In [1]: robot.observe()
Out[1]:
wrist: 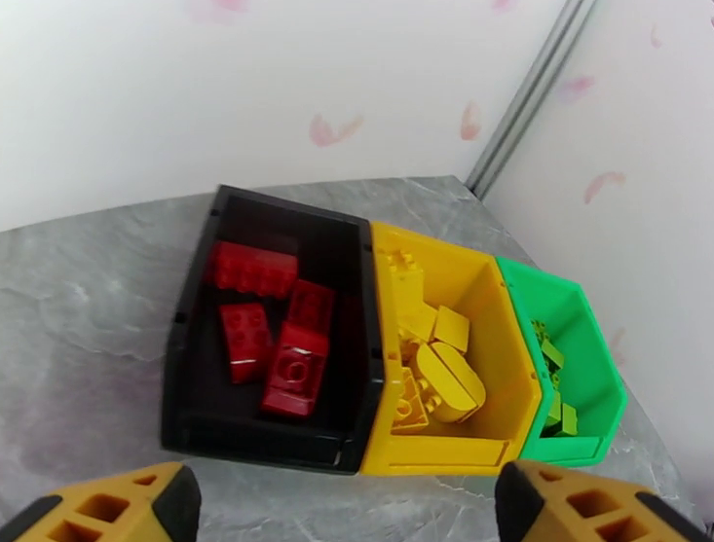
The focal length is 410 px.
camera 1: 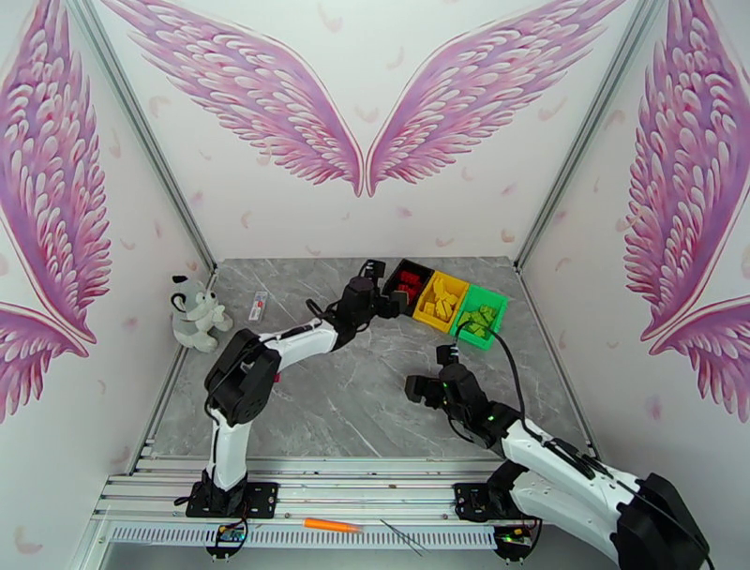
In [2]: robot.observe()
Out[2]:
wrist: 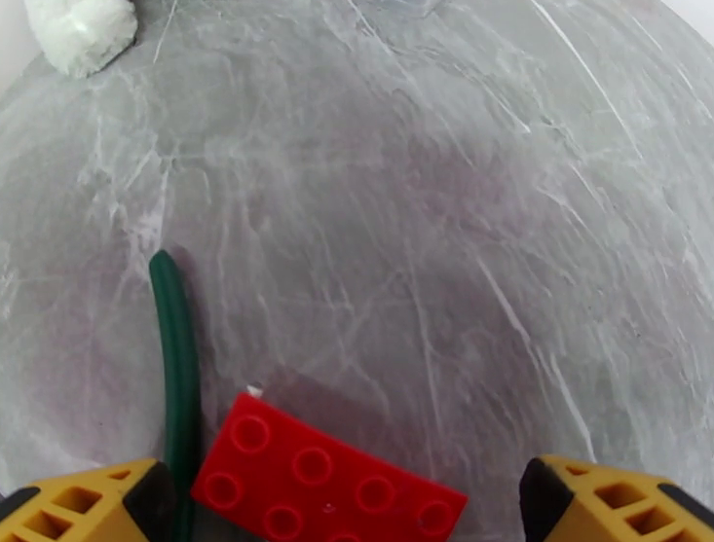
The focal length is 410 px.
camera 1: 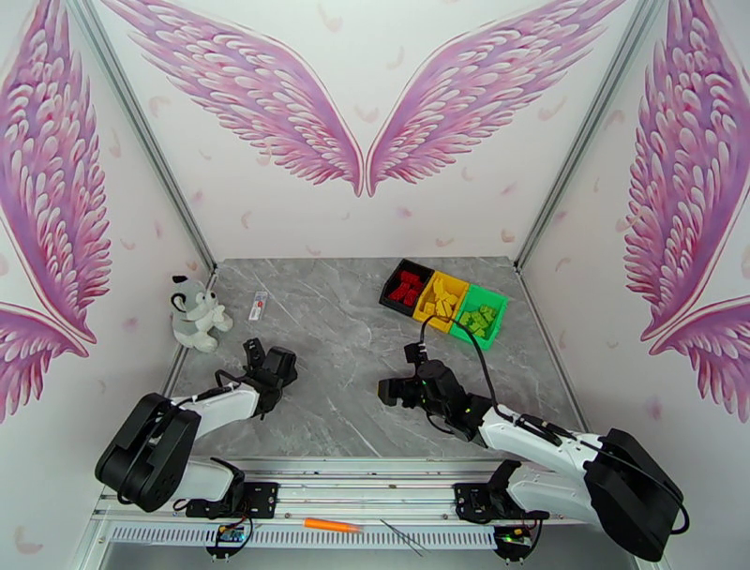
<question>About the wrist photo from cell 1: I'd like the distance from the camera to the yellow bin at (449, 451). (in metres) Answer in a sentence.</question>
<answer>From the lens, the yellow bin at (449, 451) is about 0.243 m away.</answer>
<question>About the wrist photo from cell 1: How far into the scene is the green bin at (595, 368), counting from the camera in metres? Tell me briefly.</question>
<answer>The green bin at (595, 368) sits 0.328 m from the camera.</answer>
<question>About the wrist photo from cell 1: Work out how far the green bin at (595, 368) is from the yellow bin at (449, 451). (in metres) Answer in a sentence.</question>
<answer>The vector from the green bin at (595, 368) to the yellow bin at (449, 451) has a length of 0.188 m.</answer>
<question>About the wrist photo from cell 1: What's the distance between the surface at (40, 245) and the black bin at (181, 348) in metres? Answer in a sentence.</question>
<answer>The segment joining the surface at (40, 245) and the black bin at (181, 348) has a length of 0.215 m.</answer>
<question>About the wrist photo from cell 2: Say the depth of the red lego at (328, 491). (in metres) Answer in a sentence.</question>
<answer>The camera is separated from the red lego at (328, 491) by 0.083 m.</answer>
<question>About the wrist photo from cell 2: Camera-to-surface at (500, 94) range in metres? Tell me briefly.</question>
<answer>The surface at (500, 94) sits 0.155 m from the camera.</answer>
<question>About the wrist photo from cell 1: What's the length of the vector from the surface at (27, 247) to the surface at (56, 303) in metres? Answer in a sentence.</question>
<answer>The real-world distance between the surface at (27, 247) and the surface at (56, 303) is approximately 0.076 m.</answer>
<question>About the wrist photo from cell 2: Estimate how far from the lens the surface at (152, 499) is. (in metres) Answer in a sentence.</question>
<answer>The photo places the surface at (152, 499) at a depth of 0.076 m.</answer>
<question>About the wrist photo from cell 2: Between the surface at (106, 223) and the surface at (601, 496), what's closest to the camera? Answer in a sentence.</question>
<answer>Of the surface at (601, 496) and the surface at (106, 223), the one nearer the lens is the surface at (601, 496).</answer>
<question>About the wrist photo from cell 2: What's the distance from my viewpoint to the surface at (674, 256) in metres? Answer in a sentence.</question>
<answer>The range from the camera to the surface at (674, 256) is 0.138 m.</answer>
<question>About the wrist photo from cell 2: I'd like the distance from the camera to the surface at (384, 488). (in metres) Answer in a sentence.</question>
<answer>The camera is separated from the surface at (384, 488) by 0.084 m.</answer>
